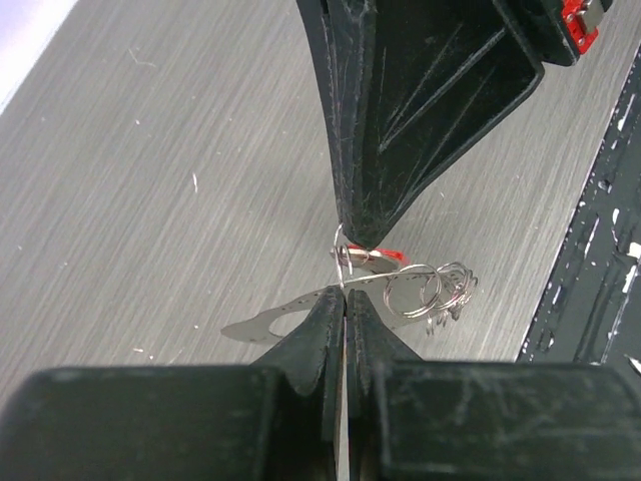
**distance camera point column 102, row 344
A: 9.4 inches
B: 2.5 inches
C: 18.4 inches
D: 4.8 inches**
C

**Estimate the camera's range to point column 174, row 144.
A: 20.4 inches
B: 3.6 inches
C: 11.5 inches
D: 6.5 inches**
A

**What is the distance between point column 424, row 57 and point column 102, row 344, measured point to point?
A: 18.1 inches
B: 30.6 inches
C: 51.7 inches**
A

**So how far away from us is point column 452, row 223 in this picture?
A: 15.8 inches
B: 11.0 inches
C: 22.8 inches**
A

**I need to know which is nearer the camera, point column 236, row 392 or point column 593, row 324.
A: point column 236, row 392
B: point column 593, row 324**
A

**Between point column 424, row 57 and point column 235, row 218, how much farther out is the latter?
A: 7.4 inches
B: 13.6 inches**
B

